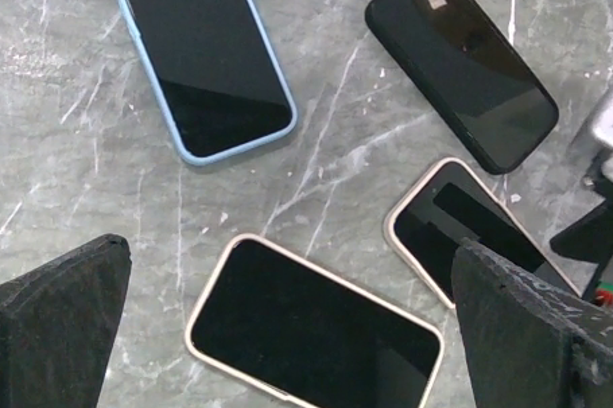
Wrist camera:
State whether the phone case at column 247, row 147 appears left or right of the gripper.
left
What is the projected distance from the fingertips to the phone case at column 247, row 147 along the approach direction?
~15.1 centimetres
